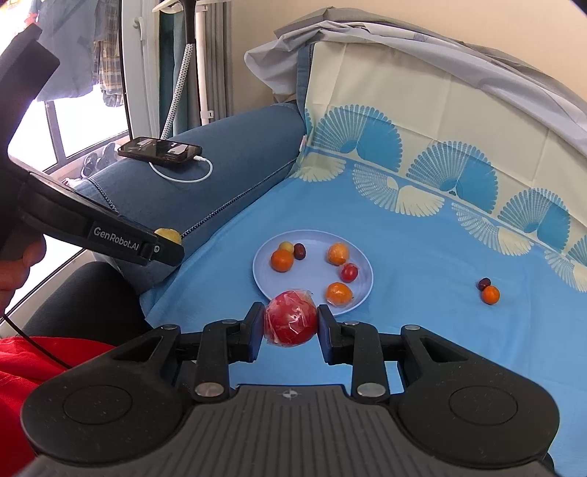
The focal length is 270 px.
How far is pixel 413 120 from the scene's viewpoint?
64.1 cm

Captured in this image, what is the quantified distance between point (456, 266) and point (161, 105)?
1.13 m

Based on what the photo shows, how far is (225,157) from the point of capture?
0.53 m

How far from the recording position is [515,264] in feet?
1.65

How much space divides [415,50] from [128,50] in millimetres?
1075

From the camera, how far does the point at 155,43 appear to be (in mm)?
756

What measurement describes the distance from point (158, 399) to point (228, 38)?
4.192 ft

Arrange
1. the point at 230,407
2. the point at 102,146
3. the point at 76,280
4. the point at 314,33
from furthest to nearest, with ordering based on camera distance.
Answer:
the point at 102,146
the point at 314,33
the point at 76,280
the point at 230,407

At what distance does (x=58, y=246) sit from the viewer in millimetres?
919

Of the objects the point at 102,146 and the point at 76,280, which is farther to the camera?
the point at 102,146

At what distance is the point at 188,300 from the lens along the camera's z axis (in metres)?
0.40

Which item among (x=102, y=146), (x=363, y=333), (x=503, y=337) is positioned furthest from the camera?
(x=102, y=146)

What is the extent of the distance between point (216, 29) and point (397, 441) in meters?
1.24

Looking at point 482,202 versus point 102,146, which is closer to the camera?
point 482,202

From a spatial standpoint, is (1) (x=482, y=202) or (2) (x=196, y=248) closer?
(2) (x=196, y=248)

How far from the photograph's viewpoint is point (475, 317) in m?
0.40

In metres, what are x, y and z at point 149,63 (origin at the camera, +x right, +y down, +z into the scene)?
(-0.597, -0.758, 0.842)

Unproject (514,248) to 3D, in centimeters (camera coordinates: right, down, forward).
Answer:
(58.1, 0.7, 54.7)

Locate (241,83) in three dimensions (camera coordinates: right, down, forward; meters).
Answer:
(-0.223, -0.711, 1.042)

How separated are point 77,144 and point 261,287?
2392 mm

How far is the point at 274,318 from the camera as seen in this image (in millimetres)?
134

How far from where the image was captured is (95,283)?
331mm

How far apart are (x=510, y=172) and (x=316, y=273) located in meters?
0.62
